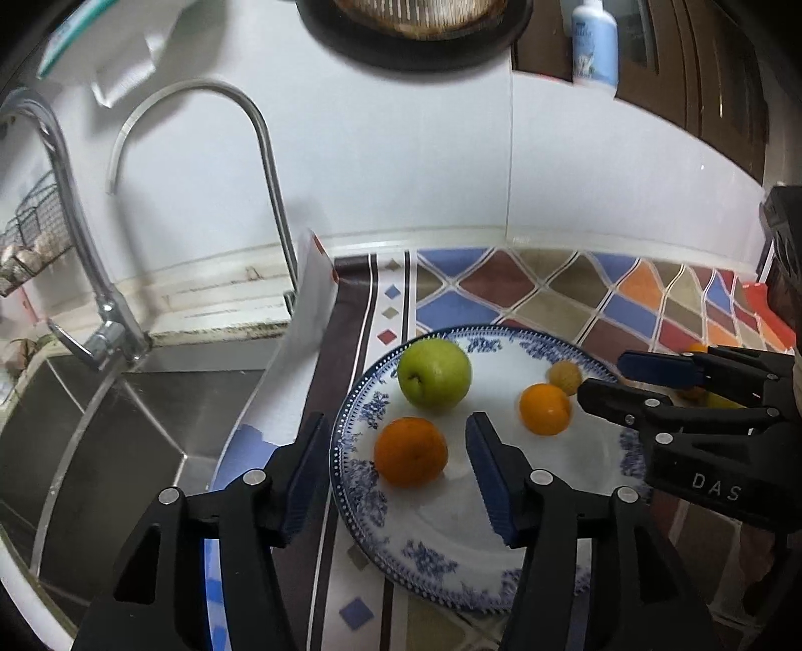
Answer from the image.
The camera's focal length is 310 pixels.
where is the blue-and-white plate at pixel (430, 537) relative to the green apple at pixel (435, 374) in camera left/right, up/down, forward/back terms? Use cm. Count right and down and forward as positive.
[-0.6, 8.4, -4.6]
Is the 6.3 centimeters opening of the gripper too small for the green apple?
no
